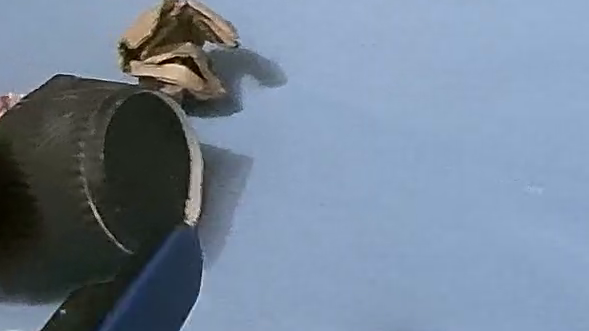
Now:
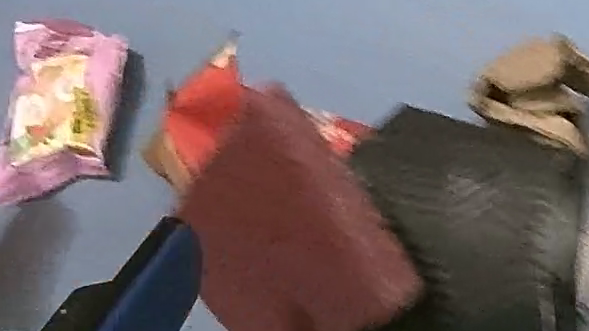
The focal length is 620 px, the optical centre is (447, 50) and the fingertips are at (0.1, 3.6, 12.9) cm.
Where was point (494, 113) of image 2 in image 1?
[134, 70]
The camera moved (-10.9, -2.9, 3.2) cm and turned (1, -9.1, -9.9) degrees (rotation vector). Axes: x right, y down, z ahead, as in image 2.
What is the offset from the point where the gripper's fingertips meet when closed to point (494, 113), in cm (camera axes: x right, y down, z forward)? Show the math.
Match in image 1: (134, 70)
Lens distortion: too large to triangulate
Estimated depth: about 21.9 cm
Right of the camera = (x - centre x) * depth / focal length = (494 - 447) * 21.9 / 620 = 1.7 cm
Down from the camera = (y - centre y) * depth / focal length = (113 - 50) * 21.9 / 620 = 2.2 cm
From the fingertips = (right, down, depth) - fingertips = (1.7, 2.2, 21.9) - (0.1, 3.6, 12.9) = (1.6, -1.4, 9.0) cm
Between the fingers? no
